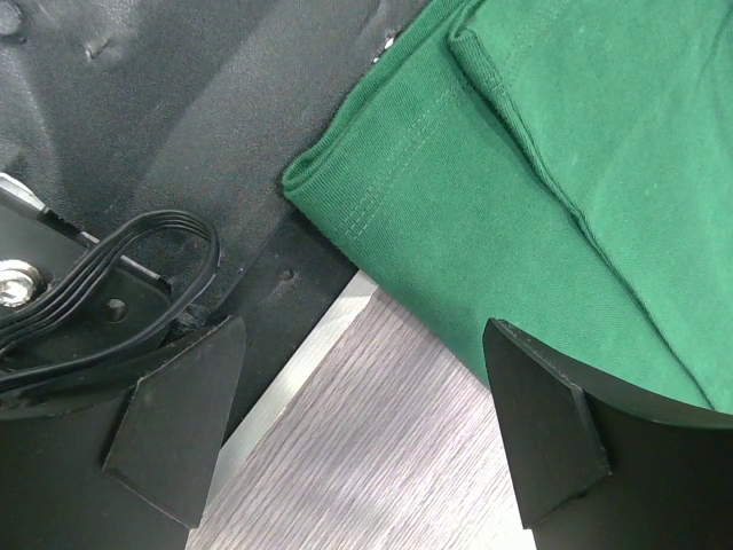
Which sits in front relative to the camera, point 345,76 or point 6,258?
point 6,258
Which of point 175,301 or point 545,288 is the shorter distance from the camera?
point 175,301
Give the depth of point 475,402 relative to the camera.
191 millimetres
